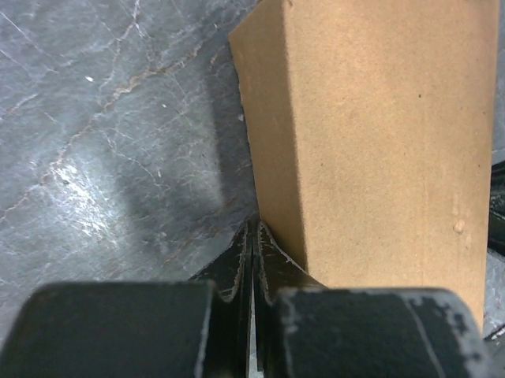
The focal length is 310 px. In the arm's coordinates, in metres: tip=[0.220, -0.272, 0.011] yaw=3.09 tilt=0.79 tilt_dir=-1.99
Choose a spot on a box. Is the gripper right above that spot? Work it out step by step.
Box: at (367, 94)
Spot straight below the gripper: (252, 230)
Offset right in the image ~ 0.024 m
Offset up in the image ~ 0.057 m
Image right, in the arm's axes = (cos(yaw), sin(yaw)) = (cos(3.09), sin(3.09)) = (-0.999, 0.052)
Image up, in the arm's axes = (-sin(yaw), cos(yaw)) = (-0.052, -0.999)
Move = offset right * image right + offset up * image up = 0.024 * (-0.999, 0.052) + 0.057 * (-0.052, -0.999) = (-0.027, -0.056) m
Goal = tip + move = (0.220, -0.272) + (-0.027, -0.056) = (0.193, -0.328) m
Length of the move = sqrt((-0.027)**2 + (-0.056)**2) = 0.062 m
Lined up (within 0.02 m)? 0.062 >= 0.02, so no
